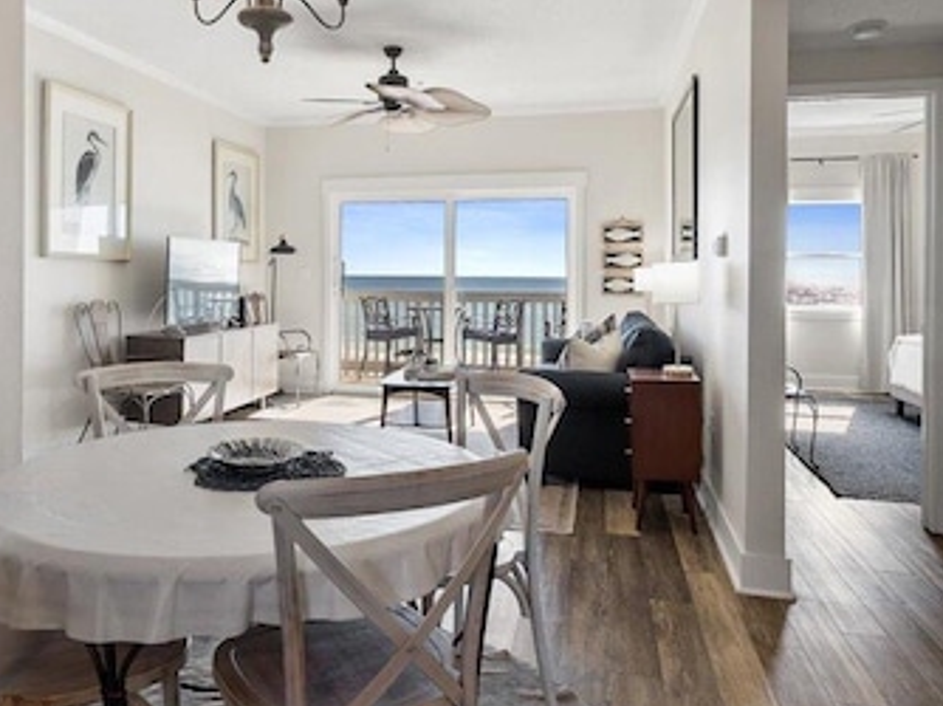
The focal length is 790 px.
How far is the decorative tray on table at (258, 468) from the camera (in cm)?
164.5
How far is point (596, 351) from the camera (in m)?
4.502
